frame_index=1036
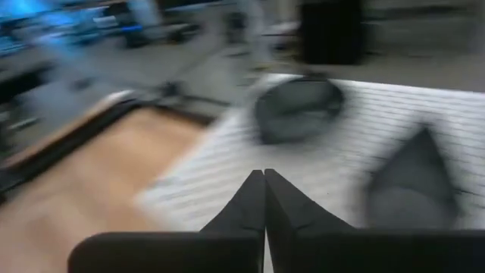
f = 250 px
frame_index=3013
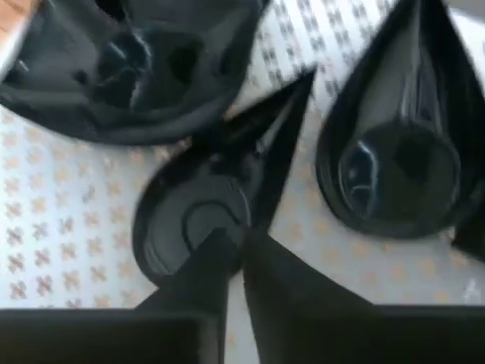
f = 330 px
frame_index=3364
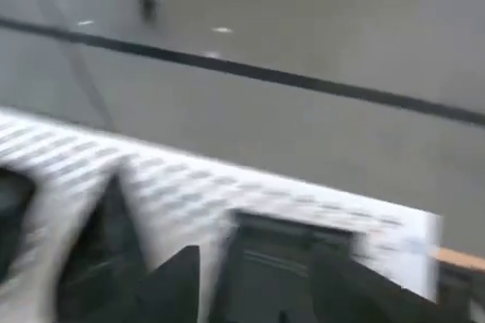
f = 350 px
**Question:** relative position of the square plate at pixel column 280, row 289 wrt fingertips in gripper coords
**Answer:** 1.6 centimeters right / 4.4 centimeters down / 4.7 centimeters forward

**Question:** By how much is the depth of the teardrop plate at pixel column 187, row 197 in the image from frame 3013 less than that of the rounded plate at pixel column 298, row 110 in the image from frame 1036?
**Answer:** 7.4 centimeters

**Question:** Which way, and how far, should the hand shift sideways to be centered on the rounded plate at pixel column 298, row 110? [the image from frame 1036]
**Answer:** 3.7 centimeters right

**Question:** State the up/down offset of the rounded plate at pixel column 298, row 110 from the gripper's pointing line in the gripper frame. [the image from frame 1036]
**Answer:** 0.5 centimeters up

